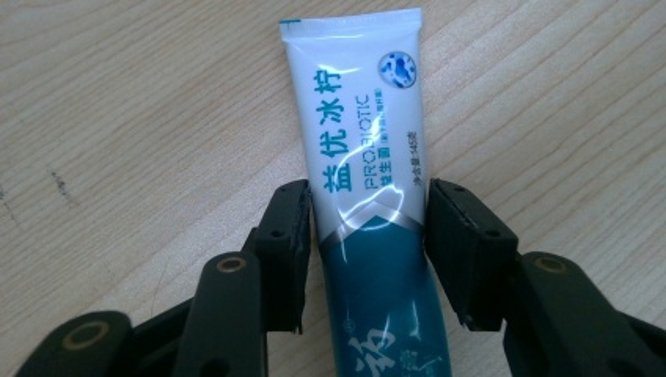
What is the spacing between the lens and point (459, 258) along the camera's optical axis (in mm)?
75

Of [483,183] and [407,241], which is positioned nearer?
[407,241]

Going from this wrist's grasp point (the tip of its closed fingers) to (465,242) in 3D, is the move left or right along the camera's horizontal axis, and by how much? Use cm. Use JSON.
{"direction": "right", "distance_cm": 1.8}

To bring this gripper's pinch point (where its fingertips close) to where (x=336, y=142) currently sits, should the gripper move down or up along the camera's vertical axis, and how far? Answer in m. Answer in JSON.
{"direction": "up", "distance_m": 0.021}

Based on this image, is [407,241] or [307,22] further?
[307,22]

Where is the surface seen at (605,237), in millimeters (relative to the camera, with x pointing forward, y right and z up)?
(111, 89, -16)

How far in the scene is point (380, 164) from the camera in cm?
10.1

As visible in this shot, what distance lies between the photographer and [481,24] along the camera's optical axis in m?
0.12

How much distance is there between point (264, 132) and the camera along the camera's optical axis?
120 millimetres

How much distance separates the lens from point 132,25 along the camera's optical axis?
12.5 cm

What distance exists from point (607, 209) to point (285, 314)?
10.9cm

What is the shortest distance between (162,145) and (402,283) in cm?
9.5

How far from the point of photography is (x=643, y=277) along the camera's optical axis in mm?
110

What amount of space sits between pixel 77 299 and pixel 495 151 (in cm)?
15.5

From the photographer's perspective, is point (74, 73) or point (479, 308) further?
point (74, 73)

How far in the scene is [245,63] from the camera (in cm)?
12.1

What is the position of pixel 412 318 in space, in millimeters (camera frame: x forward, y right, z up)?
(95, 22, -36)

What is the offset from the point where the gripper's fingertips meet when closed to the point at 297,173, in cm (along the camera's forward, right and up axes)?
(0.5, -2.2, 1.3)

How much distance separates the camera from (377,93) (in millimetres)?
104

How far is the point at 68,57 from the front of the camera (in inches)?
4.94

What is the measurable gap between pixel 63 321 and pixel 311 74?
0.12 m

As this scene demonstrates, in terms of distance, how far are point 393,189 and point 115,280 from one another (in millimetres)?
103

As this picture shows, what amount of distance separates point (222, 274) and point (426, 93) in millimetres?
89

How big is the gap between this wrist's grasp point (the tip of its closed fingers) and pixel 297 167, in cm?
2.7

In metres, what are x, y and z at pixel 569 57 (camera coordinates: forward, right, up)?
(0.115, 0.080, 0.045)
